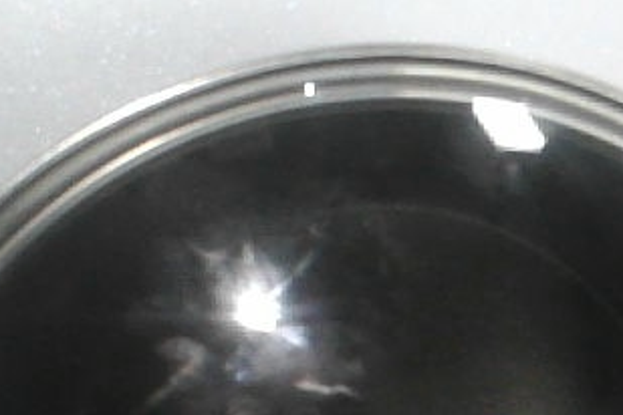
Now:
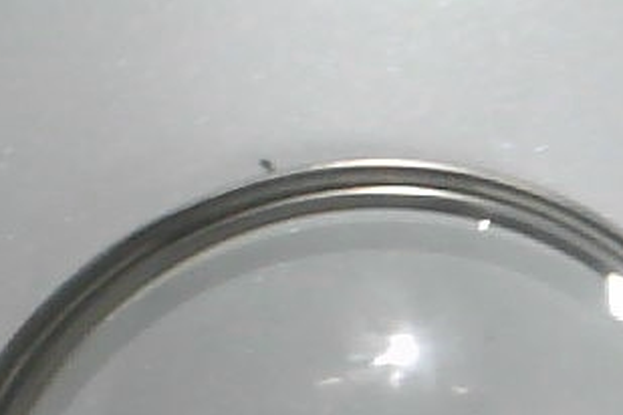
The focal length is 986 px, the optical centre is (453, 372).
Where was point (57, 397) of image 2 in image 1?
out of view
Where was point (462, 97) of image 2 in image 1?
out of view
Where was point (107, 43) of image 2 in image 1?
out of view
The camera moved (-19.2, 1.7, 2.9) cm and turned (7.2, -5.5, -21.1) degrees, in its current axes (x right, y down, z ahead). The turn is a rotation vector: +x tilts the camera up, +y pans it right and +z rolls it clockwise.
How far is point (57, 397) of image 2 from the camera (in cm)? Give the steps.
Same point in image 1: out of view, so can't triangulate
Depth ≈ 19.6 cm
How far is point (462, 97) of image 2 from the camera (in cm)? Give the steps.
Same point in image 1: out of view, so can't triangulate
Depth ≈ 20.1 cm
